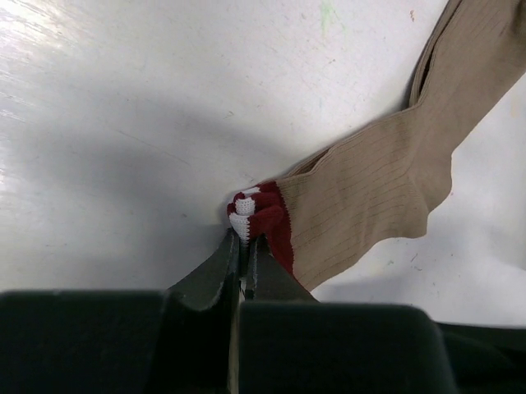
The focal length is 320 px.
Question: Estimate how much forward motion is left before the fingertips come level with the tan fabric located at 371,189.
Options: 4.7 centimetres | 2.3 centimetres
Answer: 4.7 centimetres

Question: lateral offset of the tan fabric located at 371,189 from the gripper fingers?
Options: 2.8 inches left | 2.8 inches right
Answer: 2.8 inches right

